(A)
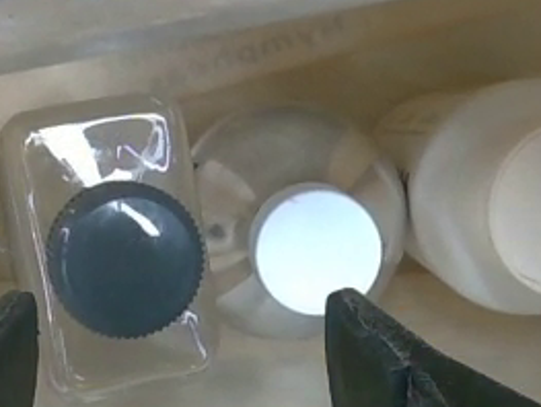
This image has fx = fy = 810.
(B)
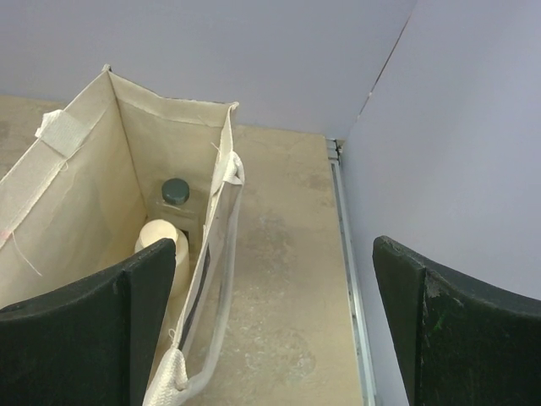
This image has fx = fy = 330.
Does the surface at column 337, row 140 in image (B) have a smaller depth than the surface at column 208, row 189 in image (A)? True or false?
False.
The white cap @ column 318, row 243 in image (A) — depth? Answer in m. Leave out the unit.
0.192
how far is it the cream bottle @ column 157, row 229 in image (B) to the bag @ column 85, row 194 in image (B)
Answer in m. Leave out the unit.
0.099
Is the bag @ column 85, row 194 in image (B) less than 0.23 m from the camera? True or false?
False.
